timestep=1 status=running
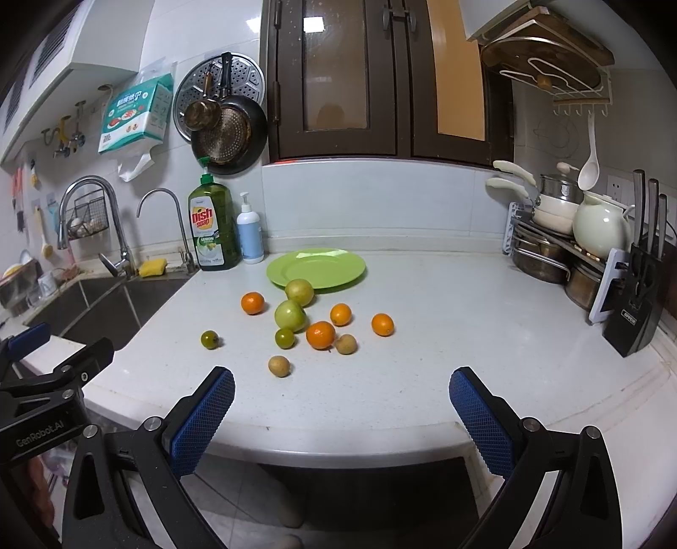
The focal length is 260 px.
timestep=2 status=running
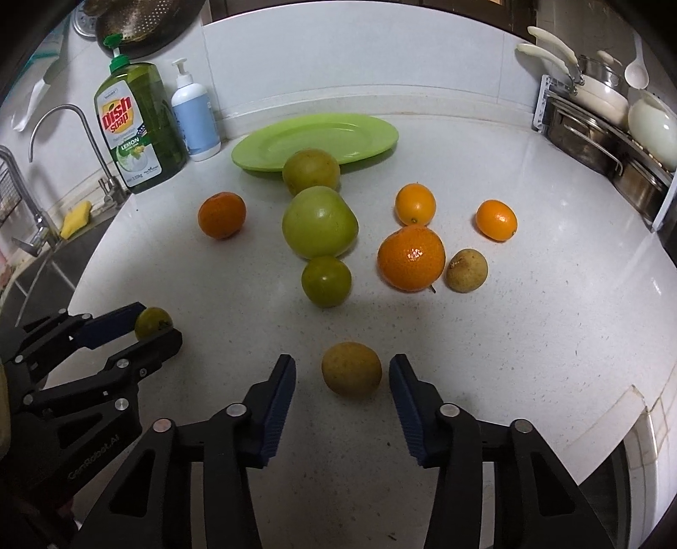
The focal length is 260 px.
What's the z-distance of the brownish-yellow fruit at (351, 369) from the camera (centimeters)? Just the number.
11.0
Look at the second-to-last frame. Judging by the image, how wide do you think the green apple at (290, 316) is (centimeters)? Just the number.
4.6
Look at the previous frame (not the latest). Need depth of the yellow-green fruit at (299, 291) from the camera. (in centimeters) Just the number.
44.1
